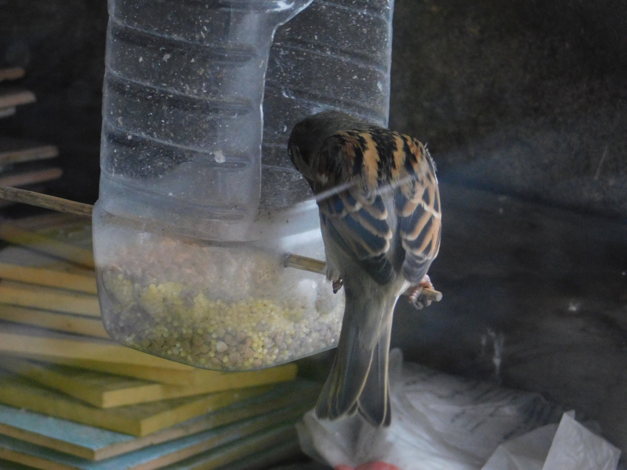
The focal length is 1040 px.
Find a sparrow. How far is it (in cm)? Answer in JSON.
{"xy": [368, 244], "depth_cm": 43.7}
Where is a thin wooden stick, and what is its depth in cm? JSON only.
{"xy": [320, 268], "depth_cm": 43.7}
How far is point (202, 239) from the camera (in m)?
0.44
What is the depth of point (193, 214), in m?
0.45
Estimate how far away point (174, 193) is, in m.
0.45
